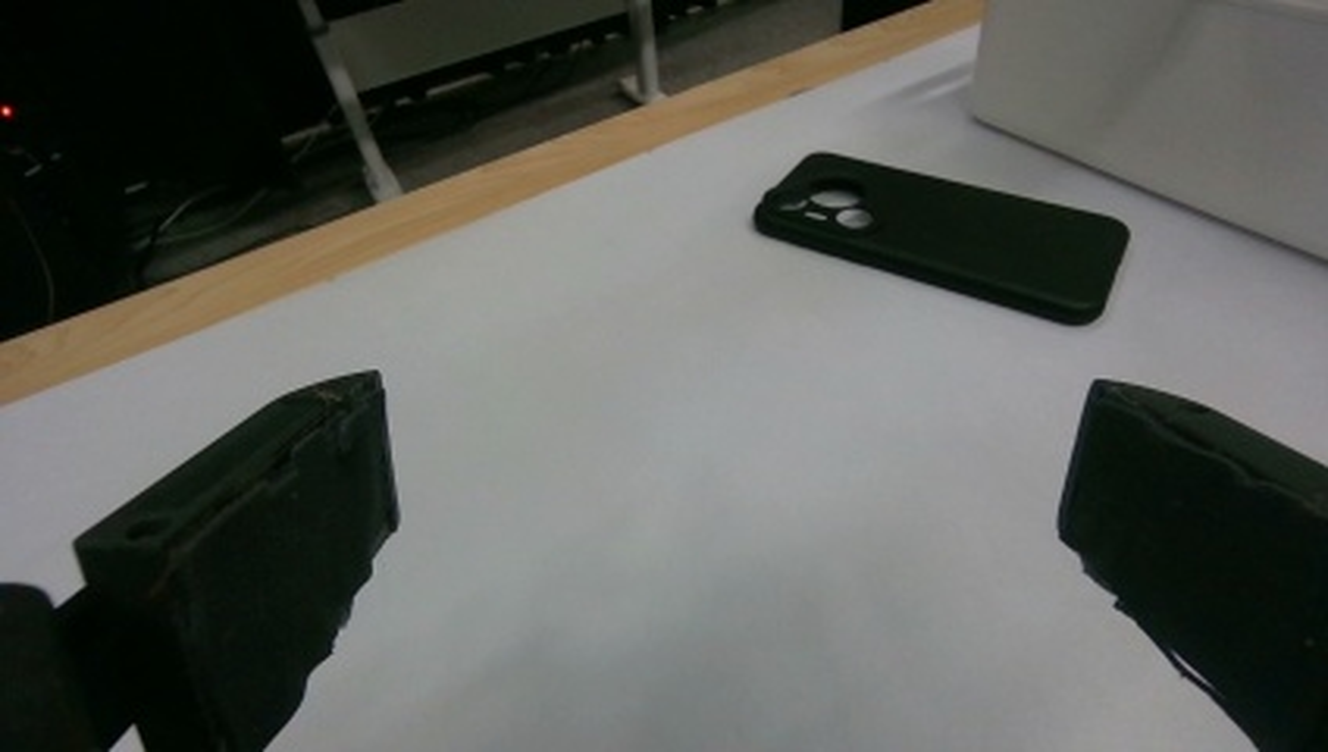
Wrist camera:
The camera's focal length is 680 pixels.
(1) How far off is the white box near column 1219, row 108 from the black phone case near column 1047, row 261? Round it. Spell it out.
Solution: Ten centimetres.
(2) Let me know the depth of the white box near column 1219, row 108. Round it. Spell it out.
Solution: Twenty-nine centimetres.
